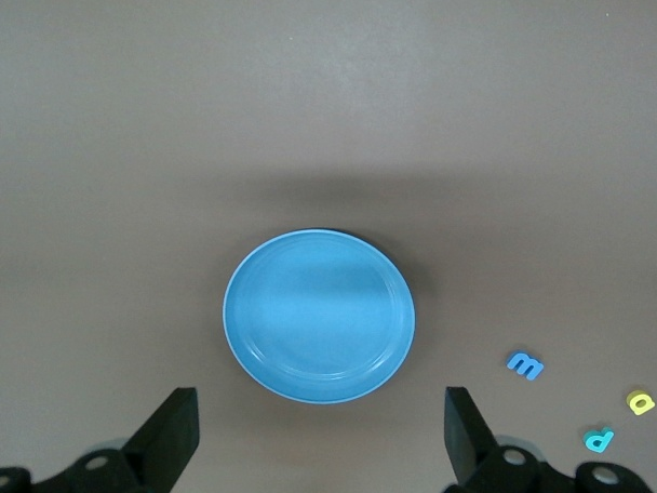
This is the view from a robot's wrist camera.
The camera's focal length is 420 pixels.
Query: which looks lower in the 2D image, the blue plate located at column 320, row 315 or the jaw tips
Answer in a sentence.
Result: The jaw tips are lower in the 2D image.
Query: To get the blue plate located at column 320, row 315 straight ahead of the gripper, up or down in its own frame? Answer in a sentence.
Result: You'd move down.
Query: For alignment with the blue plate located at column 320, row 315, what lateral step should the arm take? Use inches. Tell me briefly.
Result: Maybe 0.8 inches to the left.
